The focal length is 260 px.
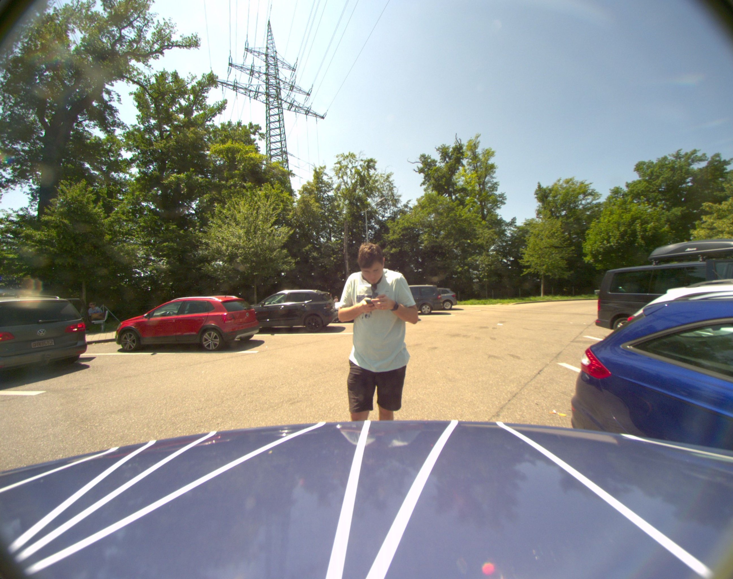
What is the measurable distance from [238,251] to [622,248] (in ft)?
108

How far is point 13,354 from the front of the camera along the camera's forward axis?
189 inches

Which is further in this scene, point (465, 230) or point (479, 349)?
point (465, 230)

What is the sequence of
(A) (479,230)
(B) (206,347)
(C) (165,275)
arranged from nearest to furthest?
(B) (206,347)
(C) (165,275)
(A) (479,230)

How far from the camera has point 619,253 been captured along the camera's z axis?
24.4m

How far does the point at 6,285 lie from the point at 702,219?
41588 mm

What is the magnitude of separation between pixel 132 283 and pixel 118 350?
16.5 metres

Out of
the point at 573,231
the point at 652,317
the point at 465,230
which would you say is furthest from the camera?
the point at 573,231

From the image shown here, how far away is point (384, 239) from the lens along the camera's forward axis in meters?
28.0

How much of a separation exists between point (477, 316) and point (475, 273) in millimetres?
15232

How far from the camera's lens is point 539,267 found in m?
28.5

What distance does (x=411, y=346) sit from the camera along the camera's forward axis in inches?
73.8

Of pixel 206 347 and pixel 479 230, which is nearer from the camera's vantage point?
pixel 206 347

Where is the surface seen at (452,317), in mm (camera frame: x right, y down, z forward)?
(4593, 1366, 13959)

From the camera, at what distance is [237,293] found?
2145cm

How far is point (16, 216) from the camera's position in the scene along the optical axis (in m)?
18.2

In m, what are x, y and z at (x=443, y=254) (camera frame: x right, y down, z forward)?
(8.55, -4.32, 29.12)

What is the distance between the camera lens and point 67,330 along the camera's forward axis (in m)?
5.60

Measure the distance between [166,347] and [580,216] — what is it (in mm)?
50625

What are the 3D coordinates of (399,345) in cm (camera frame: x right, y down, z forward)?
(22, 37, 183)

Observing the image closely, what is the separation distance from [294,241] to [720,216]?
2835cm

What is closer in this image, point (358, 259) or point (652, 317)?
point (652, 317)

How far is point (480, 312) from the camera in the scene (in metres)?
16.1
